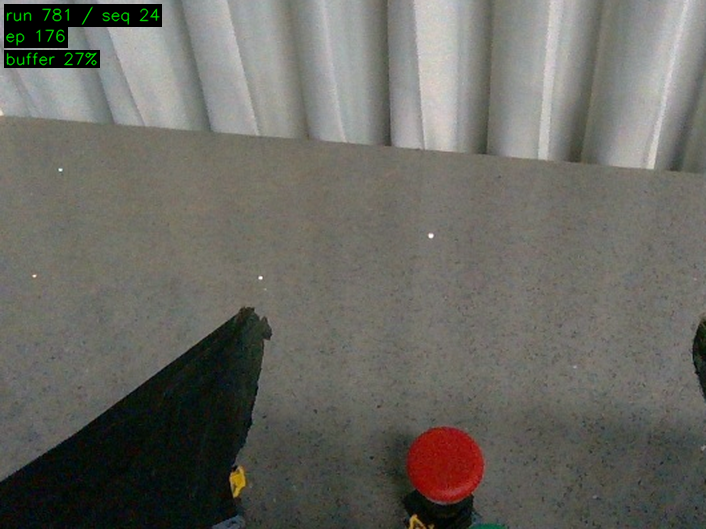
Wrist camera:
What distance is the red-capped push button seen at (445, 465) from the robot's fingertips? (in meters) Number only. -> 0.183
